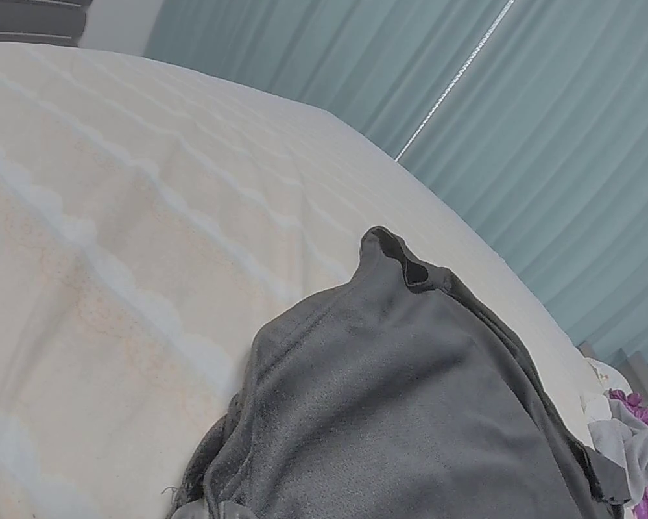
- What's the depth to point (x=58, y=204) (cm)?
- 13.1 cm.
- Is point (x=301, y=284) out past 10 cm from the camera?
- Yes.
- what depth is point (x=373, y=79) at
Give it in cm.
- 160.9 cm.
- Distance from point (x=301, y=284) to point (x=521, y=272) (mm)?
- 1744 mm.
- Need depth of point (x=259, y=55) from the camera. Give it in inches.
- 67.4 in.
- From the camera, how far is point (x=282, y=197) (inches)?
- 11.7 in.
